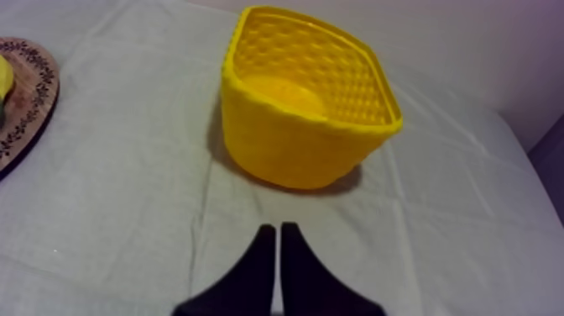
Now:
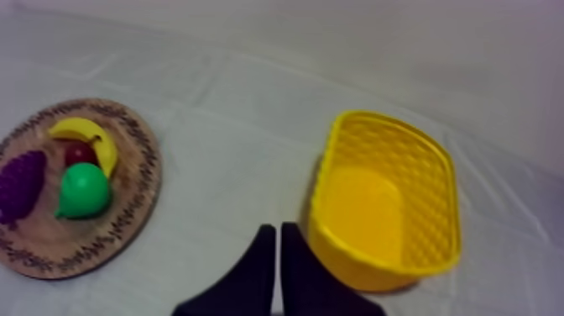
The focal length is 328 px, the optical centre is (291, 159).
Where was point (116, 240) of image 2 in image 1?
[3, 157]
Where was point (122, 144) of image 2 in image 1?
[19, 71]
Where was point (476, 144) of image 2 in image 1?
[393, 69]
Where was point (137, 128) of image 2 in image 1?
[36, 55]
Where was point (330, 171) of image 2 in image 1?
[241, 79]
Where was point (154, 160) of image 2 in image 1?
[52, 79]
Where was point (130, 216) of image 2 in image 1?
[21, 131]
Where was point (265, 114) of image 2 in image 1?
[169, 39]
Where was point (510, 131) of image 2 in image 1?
[427, 56]
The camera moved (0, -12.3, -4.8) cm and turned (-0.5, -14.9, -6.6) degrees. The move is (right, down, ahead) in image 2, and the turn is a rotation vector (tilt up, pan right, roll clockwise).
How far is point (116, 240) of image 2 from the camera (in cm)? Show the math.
Same point in image 1: (3, 157)
Lens distortion: too large to triangulate
Depth: about 32.4 cm
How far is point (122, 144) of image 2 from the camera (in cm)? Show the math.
Same point in image 1: (19, 71)
Lens distortion: too large to triangulate
Depth: about 40.5 cm
